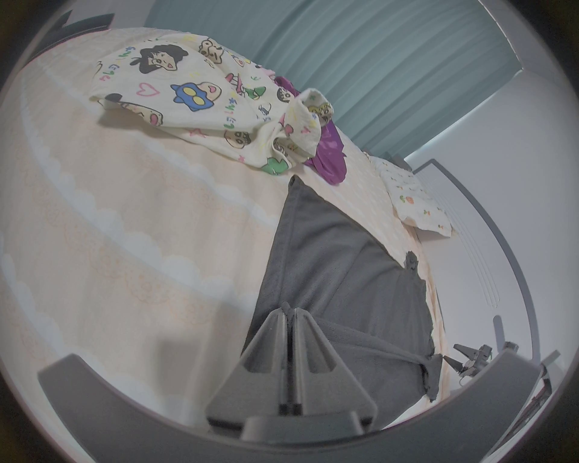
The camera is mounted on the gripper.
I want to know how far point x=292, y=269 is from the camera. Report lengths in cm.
About 13.5 centimeters
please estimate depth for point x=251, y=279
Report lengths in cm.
About 11.0 centimeters
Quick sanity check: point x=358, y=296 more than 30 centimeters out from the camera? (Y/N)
N
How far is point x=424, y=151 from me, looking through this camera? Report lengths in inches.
About 41.7 inches
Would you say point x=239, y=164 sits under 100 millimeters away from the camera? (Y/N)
N
